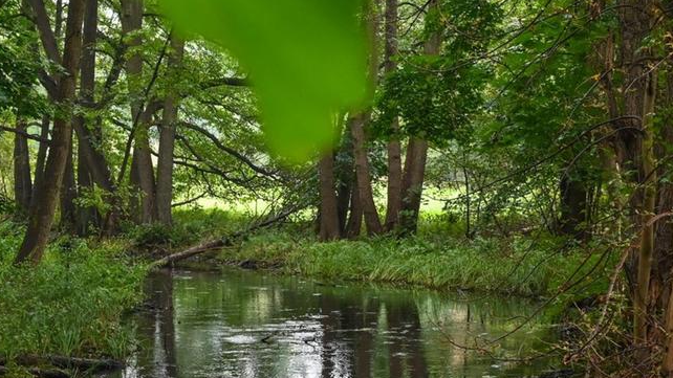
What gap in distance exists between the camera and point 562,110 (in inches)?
417

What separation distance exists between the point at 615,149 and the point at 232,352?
6219 millimetres

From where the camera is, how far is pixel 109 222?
29570mm

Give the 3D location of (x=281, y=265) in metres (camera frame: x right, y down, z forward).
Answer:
(-1.43, 1.98, 27.41)

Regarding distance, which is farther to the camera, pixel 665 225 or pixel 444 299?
pixel 444 299

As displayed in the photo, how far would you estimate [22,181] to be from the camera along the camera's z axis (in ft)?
111

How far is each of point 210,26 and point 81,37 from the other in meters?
16.8

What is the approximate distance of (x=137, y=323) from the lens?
1747 cm

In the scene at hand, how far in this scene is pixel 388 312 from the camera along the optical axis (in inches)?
748

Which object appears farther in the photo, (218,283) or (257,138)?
(218,283)

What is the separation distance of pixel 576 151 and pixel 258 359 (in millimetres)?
5244

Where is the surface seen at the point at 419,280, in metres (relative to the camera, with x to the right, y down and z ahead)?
(1.80, 1.99, 23.33)

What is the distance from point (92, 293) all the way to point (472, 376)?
570cm

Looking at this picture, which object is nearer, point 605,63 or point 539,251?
point 605,63

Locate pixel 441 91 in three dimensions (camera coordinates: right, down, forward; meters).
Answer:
(1.10, -1.03, 11.39)

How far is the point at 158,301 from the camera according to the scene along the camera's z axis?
20.5 m

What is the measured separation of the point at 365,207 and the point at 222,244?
4.30m

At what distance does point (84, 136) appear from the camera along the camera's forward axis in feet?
68.9

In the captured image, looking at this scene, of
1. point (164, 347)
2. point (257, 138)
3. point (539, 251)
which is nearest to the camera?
point (257, 138)

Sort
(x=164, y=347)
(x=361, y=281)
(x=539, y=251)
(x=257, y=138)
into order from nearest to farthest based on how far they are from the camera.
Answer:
(x=257, y=138)
(x=164, y=347)
(x=539, y=251)
(x=361, y=281)

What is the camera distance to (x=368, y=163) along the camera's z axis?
97.8 ft

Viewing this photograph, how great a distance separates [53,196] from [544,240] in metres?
7.97

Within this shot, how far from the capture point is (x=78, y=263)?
17470 mm
